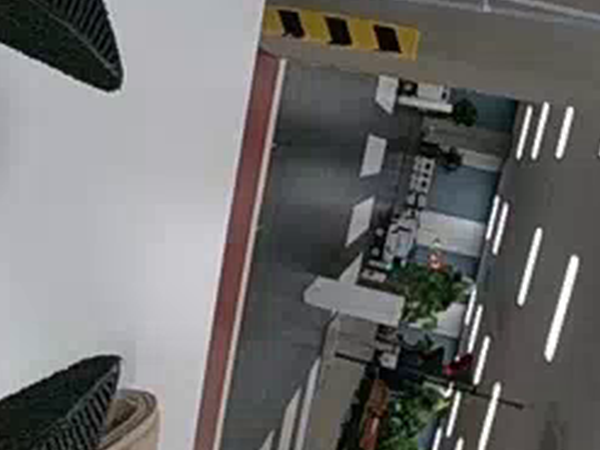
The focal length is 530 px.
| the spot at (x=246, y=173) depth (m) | 2.84 |
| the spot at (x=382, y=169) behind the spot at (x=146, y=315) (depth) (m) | 8.06 |
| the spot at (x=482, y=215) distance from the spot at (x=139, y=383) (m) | 14.10 |
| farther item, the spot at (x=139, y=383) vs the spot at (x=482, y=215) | spot at (x=482, y=215) |
